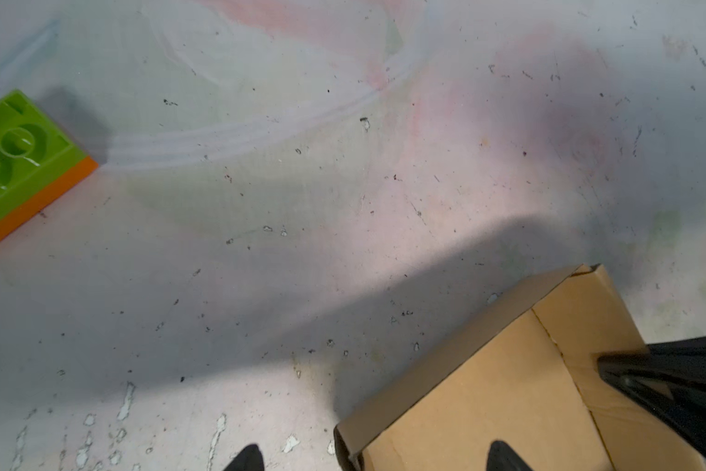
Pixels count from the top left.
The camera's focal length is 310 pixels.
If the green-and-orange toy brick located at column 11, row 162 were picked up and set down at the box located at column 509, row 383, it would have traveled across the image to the right.
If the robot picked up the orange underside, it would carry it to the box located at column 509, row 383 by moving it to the right in the frame.
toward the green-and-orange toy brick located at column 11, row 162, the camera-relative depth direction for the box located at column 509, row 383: closer
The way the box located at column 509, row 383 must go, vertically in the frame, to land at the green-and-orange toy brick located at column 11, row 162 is up.
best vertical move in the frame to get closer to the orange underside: up
